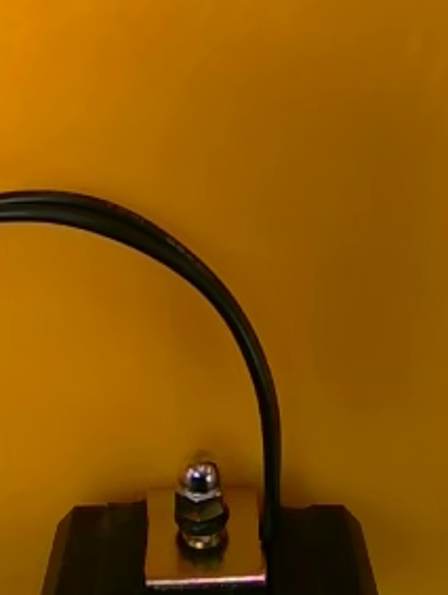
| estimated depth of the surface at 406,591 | 0.11 m. |
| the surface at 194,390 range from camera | 0.10 m. |
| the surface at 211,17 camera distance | 0.08 m. |
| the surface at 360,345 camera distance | 0.10 m. |
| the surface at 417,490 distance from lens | 0.11 m. |
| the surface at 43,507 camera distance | 0.11 m. |
